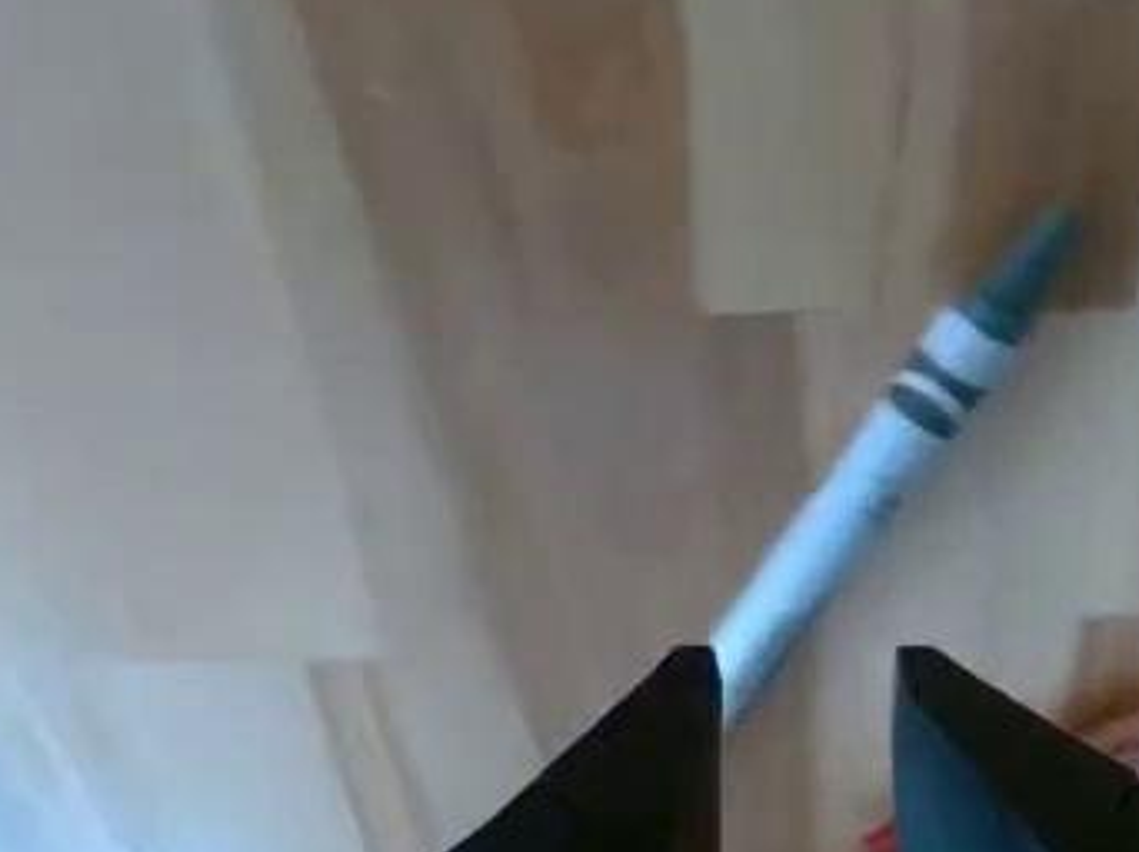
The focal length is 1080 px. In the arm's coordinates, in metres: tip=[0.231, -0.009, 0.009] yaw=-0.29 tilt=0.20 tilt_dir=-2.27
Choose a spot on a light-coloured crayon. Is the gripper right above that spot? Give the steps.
Light-coloured crayon: at (894, 457)
Going straight down, the gripper lands at: (816, 597)
Error right in the picture ≈ 0.007 m
Error up in the picture ≈ 0.019 m
Picture right, in the arm's axes = (cos(yaw), sin(yaw)) = (cos(-0.29), sin(-0.29)) = (0.958, -0.286)
Picture up, in the arm's axes = (-sin(yaw), cos(yaw)) = (0.286, 0.958)
Move = error right × picture right + error up × picture up = 0.007 × (0.958, -0.286) + 0.019 × (0.286, 0.958) = (0.012, 0.016) m
Target = tip + move = (0.231, -0.009) + (0.012, 0.016) = (0.243, 0.007) m
Length of the move = √(0.012² + 0.016²) = 0.02000 m
Lined up (within 0.02 m)? 0.02000 ≥ 0.02, so no
